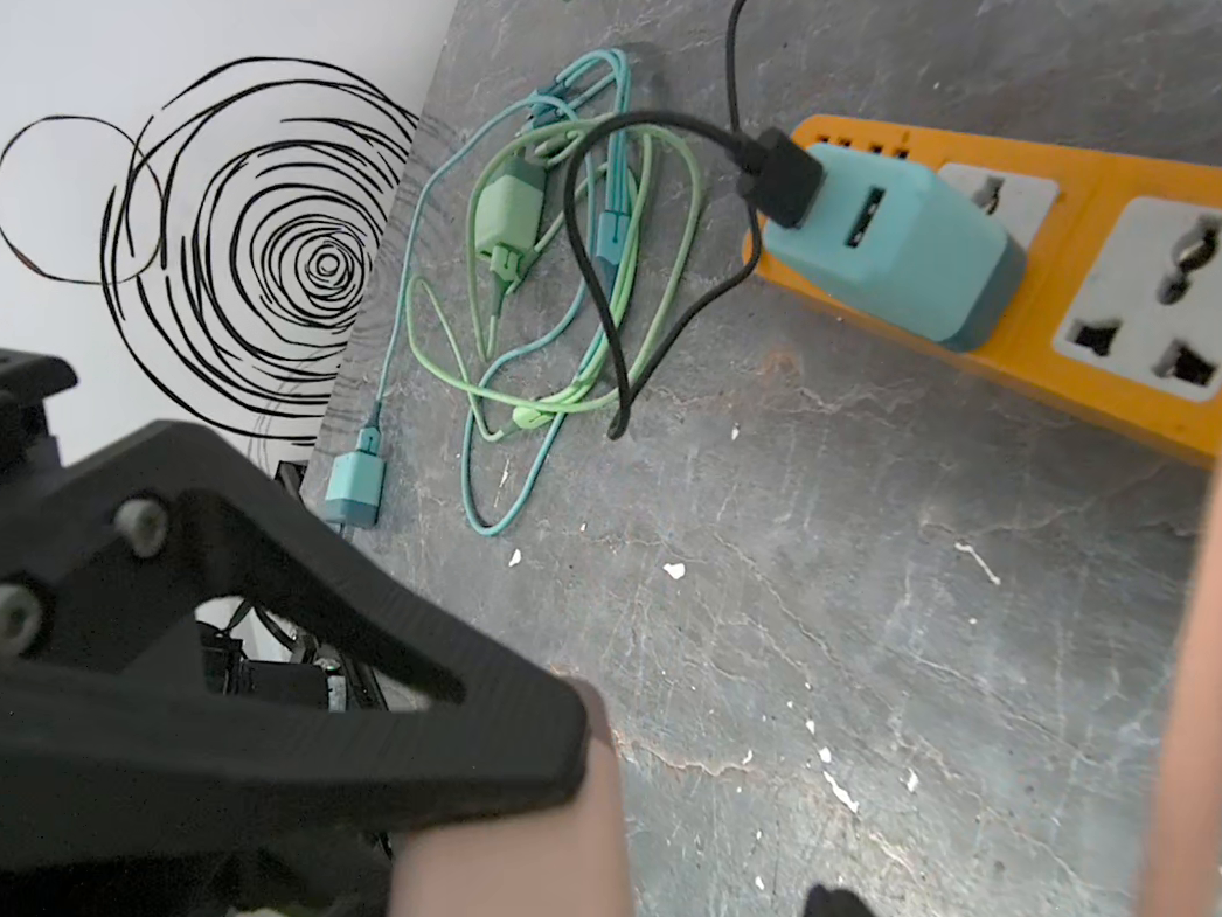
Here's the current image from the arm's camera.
approx. length of the teal plug @ (891, 244) - 50 millimetres
